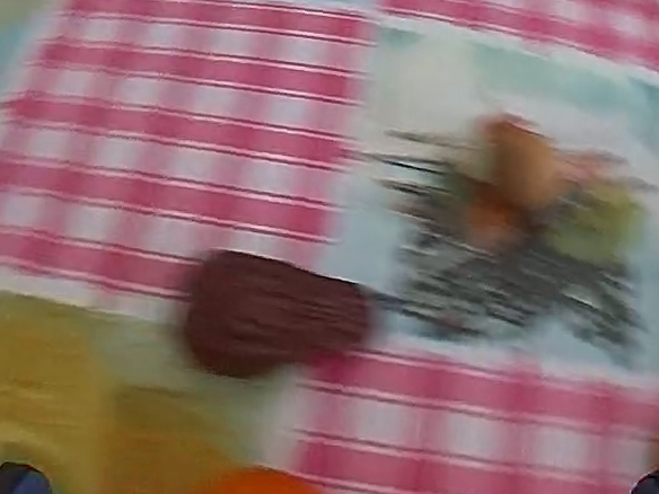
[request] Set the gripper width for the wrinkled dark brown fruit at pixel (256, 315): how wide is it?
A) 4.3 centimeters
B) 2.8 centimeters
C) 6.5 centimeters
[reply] B)
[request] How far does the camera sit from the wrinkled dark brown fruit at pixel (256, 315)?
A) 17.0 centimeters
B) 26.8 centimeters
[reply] A)
